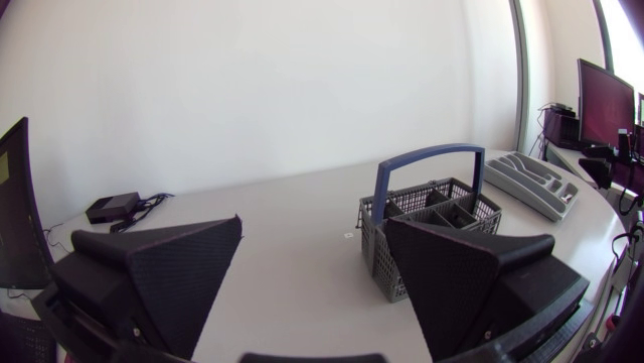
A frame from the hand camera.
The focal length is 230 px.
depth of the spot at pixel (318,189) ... 695 millimeters
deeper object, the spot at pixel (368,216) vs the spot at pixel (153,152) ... the spot at pixel (153,152)
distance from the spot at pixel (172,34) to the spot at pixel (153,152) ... 420 millimeters
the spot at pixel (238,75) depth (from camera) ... 672 millimeters
